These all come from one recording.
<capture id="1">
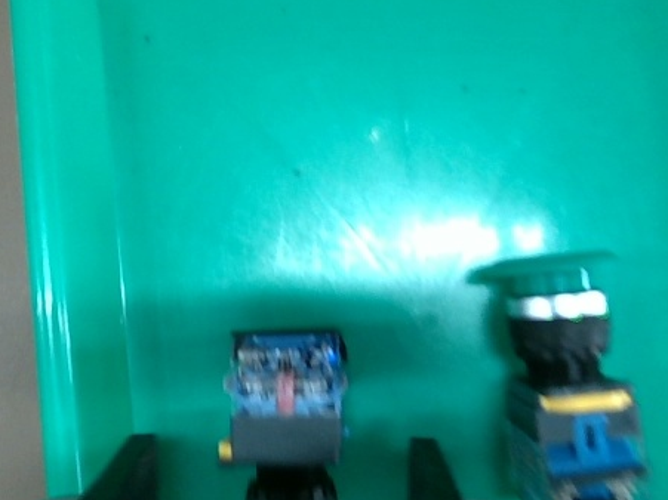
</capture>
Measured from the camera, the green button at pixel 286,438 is 17.2 cm away.
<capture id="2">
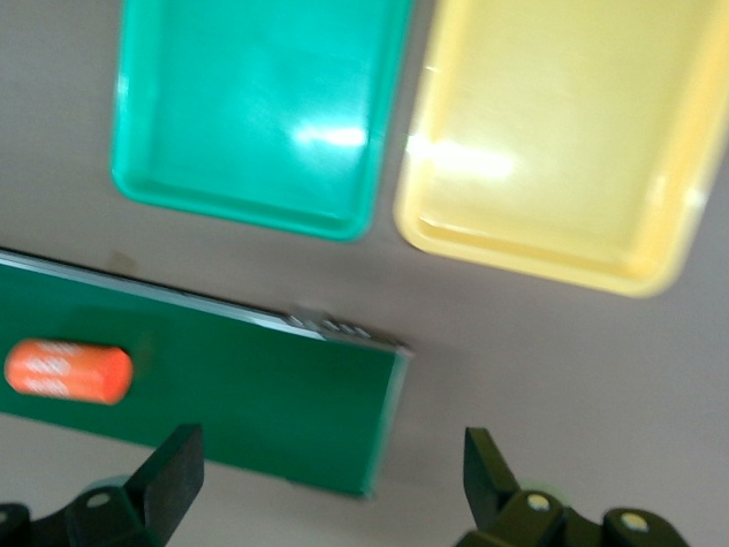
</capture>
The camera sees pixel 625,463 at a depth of 47.0 cm.
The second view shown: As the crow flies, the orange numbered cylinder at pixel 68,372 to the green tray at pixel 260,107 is 29.0 cm.
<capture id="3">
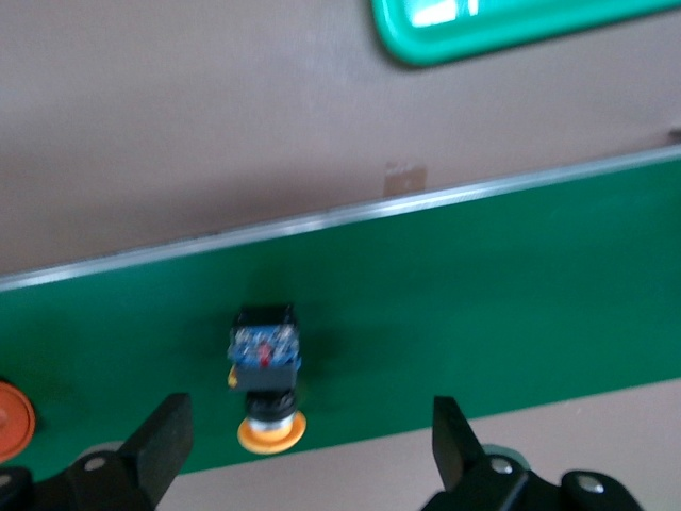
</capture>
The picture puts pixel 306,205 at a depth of 29.2 cm.
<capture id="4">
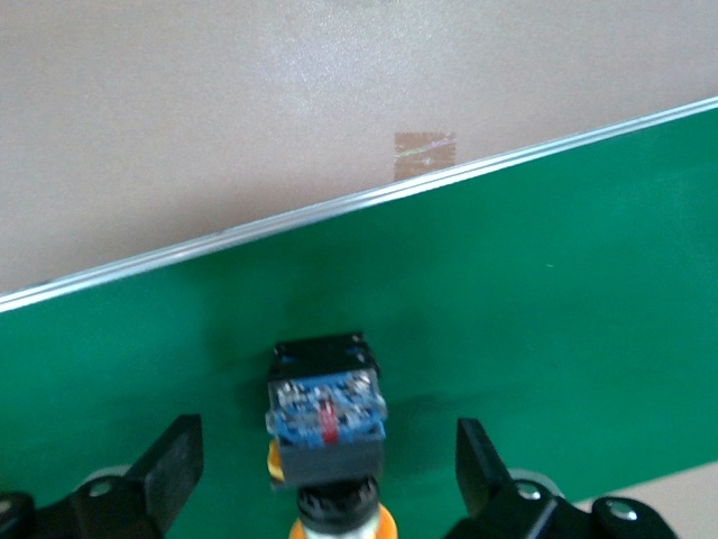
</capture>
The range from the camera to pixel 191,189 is 20.0 cm.
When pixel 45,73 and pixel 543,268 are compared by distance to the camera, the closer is pixel 543,268.
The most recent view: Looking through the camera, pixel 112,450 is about 15.5 cm away.
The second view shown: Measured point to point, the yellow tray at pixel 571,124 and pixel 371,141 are 18.9 cm apart.
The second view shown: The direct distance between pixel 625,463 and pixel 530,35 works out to 44.6 cm.
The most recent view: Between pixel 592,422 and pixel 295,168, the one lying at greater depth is pixel 295,168.
